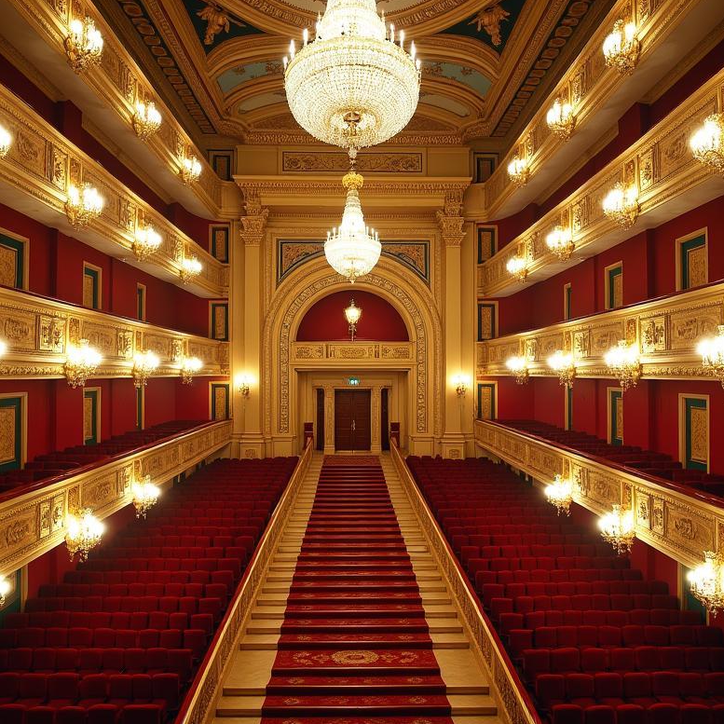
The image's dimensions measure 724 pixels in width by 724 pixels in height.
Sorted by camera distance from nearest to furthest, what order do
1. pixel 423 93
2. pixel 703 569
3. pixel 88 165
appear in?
pixel 703 569 < pixel 88 165 < pixel 423 93

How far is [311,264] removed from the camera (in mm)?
19235

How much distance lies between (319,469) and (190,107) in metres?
11.3

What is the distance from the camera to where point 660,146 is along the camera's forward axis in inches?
338

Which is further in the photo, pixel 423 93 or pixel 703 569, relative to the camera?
pixel 423 93

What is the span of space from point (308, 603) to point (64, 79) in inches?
367

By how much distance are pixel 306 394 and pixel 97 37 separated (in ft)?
43.9

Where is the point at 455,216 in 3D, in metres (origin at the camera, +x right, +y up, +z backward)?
(2.91, 4.53, -18.97)

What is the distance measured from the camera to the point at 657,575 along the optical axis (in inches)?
388

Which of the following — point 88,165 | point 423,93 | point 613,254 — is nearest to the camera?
point 88,165

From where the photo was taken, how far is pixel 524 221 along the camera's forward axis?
1868cm

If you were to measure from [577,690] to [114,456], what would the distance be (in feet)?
23.6

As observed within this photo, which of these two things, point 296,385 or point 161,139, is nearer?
point 161,139

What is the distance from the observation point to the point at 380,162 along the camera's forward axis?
19.1m

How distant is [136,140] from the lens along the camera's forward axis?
12127 millimetres

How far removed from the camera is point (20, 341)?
730cm

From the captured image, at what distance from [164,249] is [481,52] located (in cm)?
929

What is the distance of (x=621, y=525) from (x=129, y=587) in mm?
7386

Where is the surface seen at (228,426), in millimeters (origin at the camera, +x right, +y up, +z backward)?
(-4072, -1975, -18219)

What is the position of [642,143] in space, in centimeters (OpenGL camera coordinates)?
(413, 322, -900)

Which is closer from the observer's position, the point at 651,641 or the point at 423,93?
the point at 651,641

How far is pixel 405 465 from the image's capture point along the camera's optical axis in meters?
16.2

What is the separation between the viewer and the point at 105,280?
12.4m
